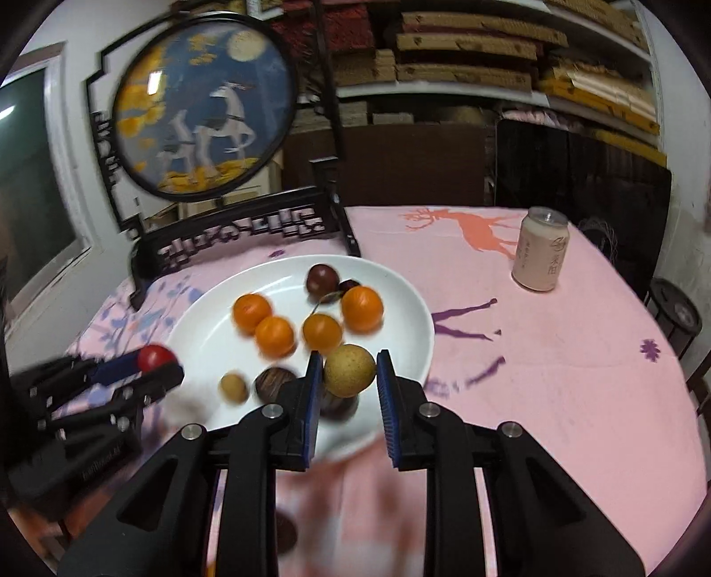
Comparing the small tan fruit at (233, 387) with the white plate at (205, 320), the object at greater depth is the white plate.
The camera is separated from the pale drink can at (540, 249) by 250 millimeters.
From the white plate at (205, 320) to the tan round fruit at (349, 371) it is 229 millimeters.
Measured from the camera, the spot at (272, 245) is 439 millimeters away.
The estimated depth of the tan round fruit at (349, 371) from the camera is 116 millimeters.
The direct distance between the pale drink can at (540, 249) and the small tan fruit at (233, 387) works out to 333 millimeters.
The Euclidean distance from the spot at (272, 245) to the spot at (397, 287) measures 254 millimeters.
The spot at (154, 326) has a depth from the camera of 304 millimeters.
